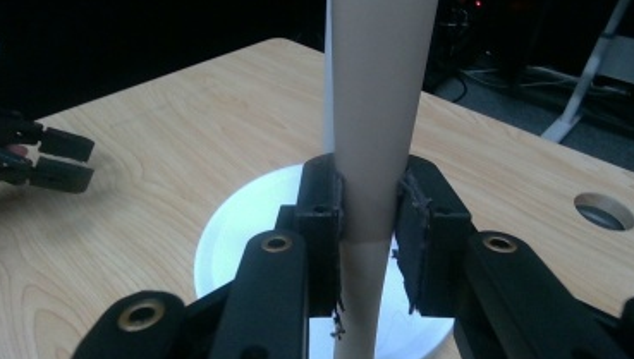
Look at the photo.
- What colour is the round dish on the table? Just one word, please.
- White
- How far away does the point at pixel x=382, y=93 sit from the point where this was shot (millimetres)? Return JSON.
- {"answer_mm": 74}
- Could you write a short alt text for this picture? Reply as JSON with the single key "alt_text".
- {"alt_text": "Robot gripper jaws around a long object above a round dish on a wood-grain table"}
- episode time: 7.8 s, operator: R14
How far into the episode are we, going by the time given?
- We are 7.8 seconds into the episode.
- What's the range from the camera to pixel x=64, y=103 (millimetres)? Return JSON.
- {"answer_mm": 1332}
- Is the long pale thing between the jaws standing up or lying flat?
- It is standing roughly upright.
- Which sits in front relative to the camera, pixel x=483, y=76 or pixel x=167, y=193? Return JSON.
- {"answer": "pixel x=167, y=193"}
